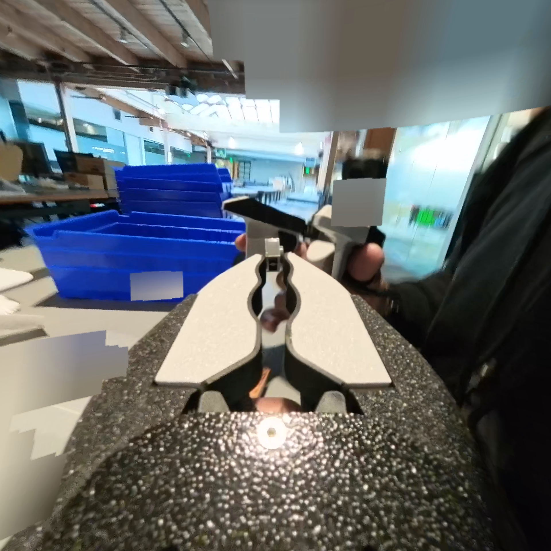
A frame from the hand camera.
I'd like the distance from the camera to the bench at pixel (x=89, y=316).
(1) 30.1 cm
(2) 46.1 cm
(1)
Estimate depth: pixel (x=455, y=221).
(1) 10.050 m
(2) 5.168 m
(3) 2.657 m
(3)
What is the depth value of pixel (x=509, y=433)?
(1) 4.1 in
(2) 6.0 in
(2)
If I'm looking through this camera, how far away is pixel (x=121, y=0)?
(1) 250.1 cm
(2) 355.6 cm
(2)
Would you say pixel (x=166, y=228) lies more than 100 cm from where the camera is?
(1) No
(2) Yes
(1)
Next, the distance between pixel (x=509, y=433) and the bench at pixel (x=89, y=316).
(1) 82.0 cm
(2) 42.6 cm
(2)
